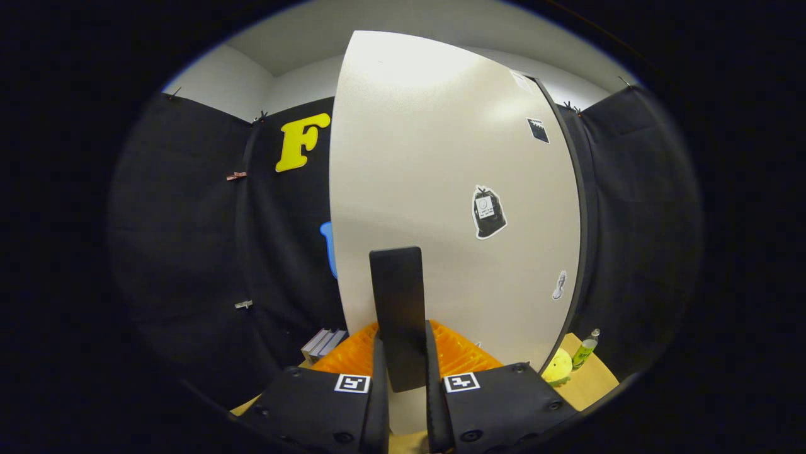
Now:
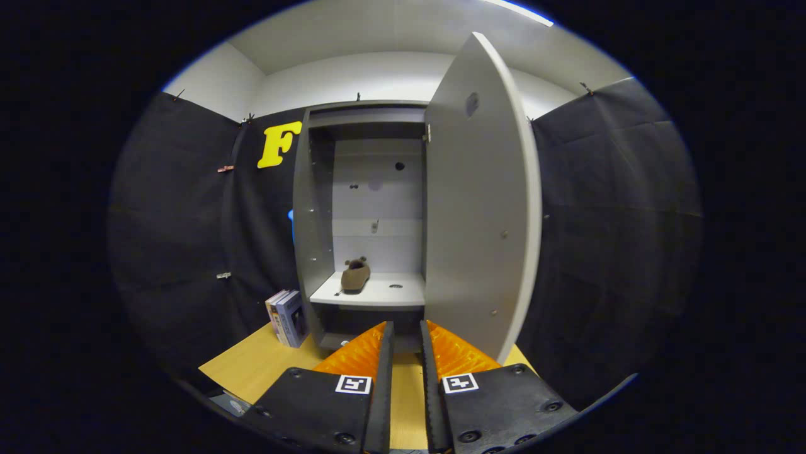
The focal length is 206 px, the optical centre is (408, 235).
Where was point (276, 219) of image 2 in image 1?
[304, 235]
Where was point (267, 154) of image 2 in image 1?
[287, 155]
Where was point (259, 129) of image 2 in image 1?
[275, 127]
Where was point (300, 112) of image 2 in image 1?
[325, 103]
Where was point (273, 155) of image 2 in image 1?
[295, 155]
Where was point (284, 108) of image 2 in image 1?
[304, 101]
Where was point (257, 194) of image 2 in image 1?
[278, 205]
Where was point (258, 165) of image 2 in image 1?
[276, 169]
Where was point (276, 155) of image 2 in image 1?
[298, 154]
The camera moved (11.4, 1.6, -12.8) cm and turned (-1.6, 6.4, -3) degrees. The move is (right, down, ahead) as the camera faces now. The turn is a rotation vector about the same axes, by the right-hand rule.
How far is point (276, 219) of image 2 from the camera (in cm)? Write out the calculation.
Same point in image 1: (304, 235)
Lens distortion: too large to triangulate
Estimated depth ≈ 80.4 cm
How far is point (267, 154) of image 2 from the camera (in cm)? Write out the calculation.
Same point in image 1: (287, 155)
Lens distortion: too large to triangulate
Estimated depth ≈ 76.6 cm
